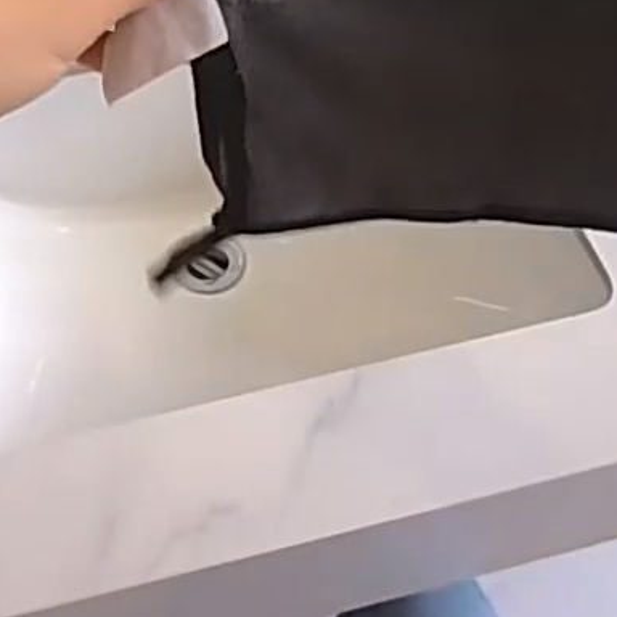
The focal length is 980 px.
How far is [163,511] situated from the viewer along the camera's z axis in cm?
52.2

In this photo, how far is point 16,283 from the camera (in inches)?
26.12

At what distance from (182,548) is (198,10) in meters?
0.332

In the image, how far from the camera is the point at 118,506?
1.724 feet

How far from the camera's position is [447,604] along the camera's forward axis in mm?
742

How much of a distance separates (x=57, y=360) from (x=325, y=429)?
0.193 meters

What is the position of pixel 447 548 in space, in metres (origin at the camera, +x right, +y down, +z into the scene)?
(0.099, 0.173, 0.726)

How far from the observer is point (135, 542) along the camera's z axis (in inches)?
20.40

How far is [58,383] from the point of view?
2.043 feet

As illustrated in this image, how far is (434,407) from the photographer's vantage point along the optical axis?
22.83 inches

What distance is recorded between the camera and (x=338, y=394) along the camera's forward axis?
56.4cm

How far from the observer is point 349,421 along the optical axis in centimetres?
55.9

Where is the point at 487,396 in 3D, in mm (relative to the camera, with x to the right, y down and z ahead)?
(104, 51, 590)

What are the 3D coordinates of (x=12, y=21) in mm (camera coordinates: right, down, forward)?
(-65, -63, 209)

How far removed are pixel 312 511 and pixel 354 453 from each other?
0.134ft

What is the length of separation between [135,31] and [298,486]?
32.7 cm

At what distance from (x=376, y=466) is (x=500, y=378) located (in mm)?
98

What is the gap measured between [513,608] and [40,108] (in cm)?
63.7
